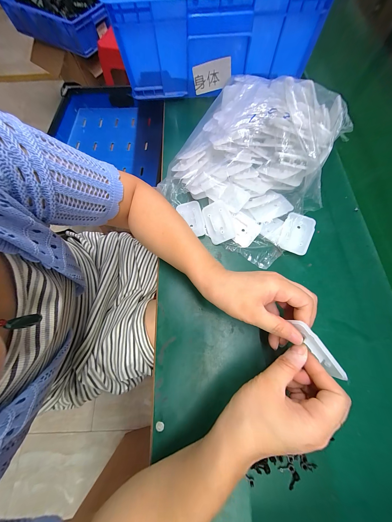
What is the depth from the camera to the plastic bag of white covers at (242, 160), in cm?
30.0
